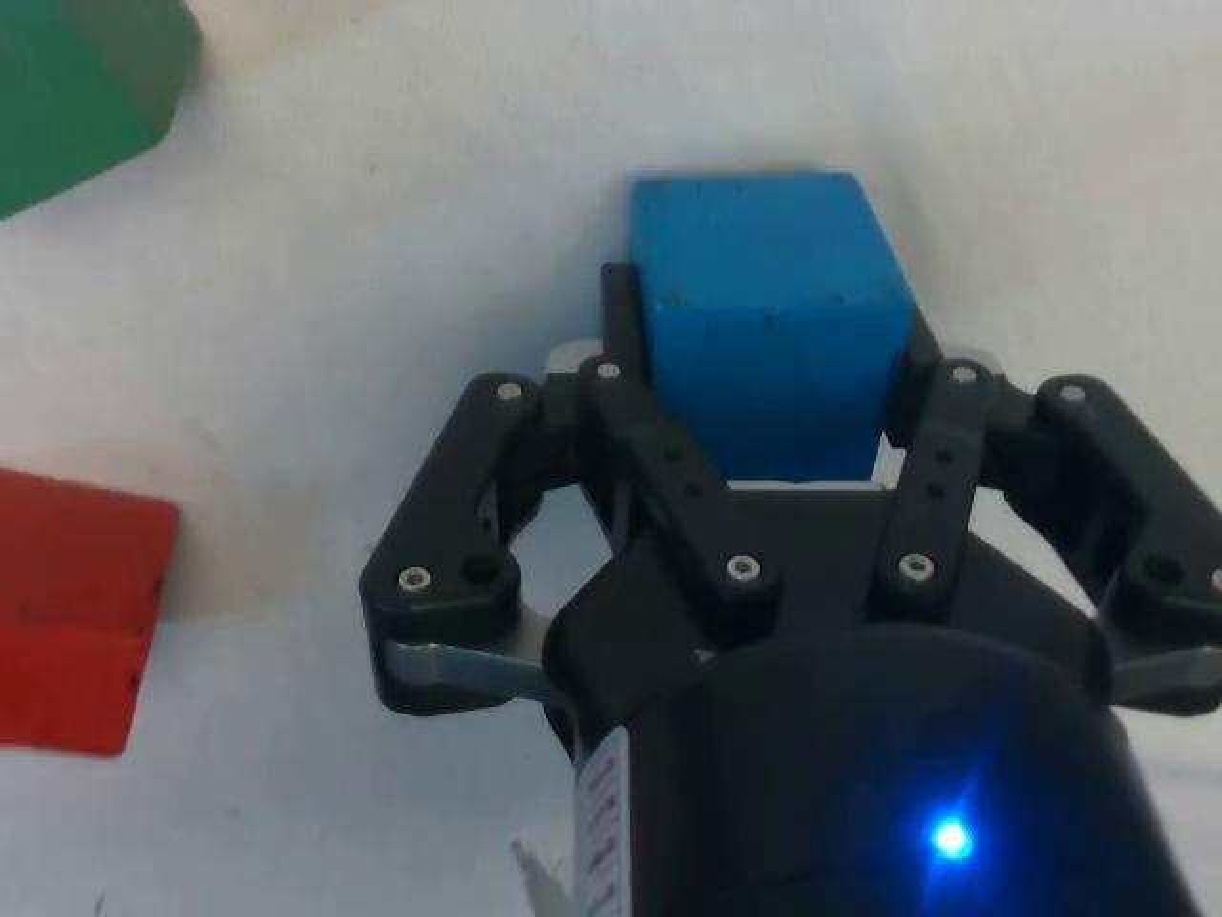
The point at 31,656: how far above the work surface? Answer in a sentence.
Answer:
Its height is 0.048m.
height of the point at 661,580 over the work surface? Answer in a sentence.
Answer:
It's 0.135m up.
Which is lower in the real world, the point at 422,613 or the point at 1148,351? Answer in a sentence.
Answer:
The point at 1148,351 is lower.
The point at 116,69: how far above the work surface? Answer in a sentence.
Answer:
It's 0.047m up.
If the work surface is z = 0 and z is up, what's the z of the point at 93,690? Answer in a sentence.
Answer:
Its height is 0.048m.
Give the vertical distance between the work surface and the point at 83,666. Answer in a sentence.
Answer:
It's 0.048m up.
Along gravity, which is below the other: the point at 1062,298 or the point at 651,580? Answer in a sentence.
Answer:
It's the point at 1062,298.
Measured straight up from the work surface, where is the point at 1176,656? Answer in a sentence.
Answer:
It's 0.148m up.
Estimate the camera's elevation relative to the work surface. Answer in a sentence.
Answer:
It's 0.234m up.
